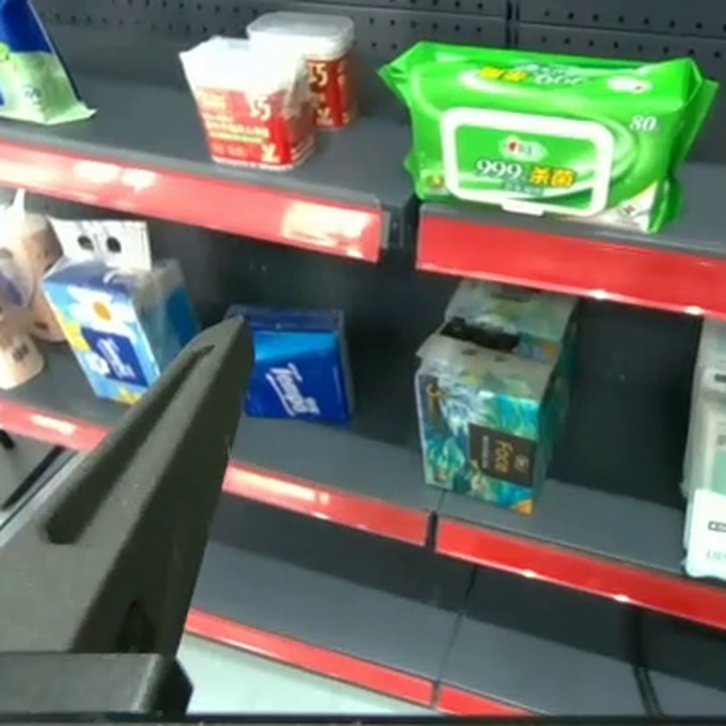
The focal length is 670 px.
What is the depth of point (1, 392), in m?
0.85
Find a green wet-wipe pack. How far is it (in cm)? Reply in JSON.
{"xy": [553, 134], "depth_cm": 42.0}
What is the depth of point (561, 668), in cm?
95.6
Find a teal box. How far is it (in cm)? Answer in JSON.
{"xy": [124, 309], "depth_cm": 72.4}
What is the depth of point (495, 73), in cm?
43.2
